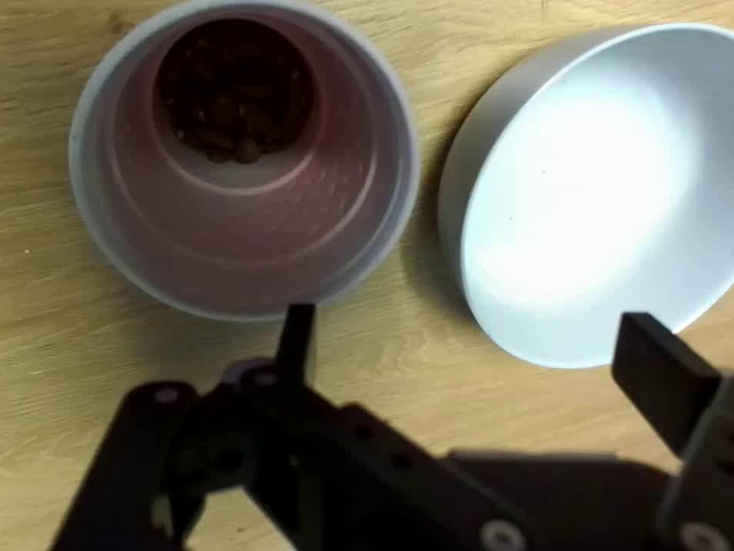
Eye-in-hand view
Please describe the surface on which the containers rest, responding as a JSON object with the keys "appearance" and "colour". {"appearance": "wood grain", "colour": "light brown"}
the depth at the bowl @ (605, 192)? 34.3 centimeters.
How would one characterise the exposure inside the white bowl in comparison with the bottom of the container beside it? The interior of the white bowl is very bright and nearly overexposed, whereas the bottom of the neighbouring container is dark.
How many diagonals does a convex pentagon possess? A convex pentagon possesses five diagonals.
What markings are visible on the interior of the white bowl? A few tiny dark specks
Is the spot at (63, 166) in front of the cup @ (238, 237), as seen from the camera? Nope.
